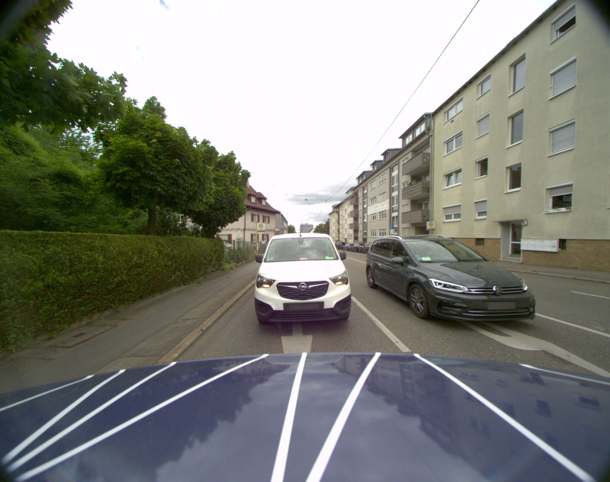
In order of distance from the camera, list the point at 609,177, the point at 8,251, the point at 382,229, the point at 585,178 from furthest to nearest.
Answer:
the point at 382,229
the point at 585,178
the point at 609,177
the point at 8,251

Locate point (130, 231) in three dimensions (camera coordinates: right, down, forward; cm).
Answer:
(-822, -42, 1030)

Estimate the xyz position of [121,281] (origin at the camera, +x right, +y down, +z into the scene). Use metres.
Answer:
(-3.80, 0.85, 4.52)

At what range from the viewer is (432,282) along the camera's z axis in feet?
12.9

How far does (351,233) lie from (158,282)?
50.1 metres

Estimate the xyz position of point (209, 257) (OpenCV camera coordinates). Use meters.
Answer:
(-3.97, 0.69, 9.07)

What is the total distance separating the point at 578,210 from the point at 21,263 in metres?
18.0

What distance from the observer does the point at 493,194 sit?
47.6 ft

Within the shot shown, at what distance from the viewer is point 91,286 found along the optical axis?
384 cm

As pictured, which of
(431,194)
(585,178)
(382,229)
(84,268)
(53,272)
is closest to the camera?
(53,272)

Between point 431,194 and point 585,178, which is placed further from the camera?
point 431,194

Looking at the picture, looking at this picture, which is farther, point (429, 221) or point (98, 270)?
point (429, 221)

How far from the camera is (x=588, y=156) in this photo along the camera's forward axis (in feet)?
31.9

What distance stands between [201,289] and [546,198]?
1711 centimetres

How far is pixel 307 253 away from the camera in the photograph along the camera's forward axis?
5958mm

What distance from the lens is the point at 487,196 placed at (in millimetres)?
14909

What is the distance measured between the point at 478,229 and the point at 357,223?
114 feet

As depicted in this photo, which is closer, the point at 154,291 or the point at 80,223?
the point at 154,291

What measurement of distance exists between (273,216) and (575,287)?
33145 millimetres

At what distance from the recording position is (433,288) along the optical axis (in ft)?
12.6

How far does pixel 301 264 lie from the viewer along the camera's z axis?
4.88 metres

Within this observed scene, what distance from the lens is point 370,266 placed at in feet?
21.8

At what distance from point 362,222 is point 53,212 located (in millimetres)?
42359
